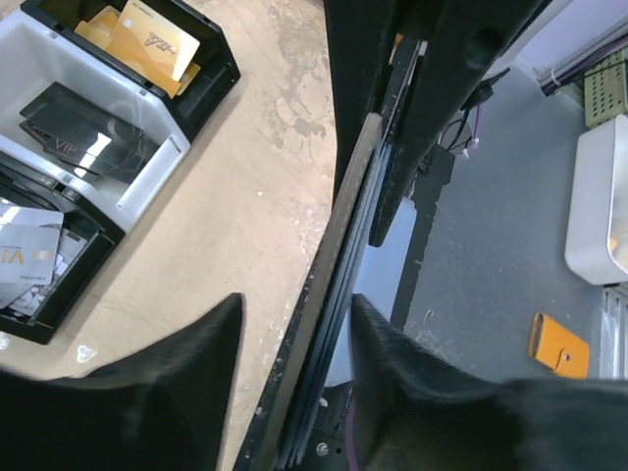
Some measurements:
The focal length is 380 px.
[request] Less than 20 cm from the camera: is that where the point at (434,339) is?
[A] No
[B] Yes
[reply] [A] No
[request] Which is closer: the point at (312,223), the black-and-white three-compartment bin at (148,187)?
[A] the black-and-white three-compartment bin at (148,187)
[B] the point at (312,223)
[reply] [A] the black-and-white three-compartment bin at (148,187)
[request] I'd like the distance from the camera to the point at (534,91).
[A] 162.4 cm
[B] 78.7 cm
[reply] [B] 78.7 cm
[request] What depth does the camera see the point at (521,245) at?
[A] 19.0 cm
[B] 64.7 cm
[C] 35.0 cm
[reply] [B] 64.7 cm
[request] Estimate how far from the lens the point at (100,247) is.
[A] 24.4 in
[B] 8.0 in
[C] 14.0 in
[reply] [C] 14.0 in
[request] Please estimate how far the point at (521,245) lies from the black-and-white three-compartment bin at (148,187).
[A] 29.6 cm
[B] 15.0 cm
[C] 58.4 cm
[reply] [C] 58.4 cm
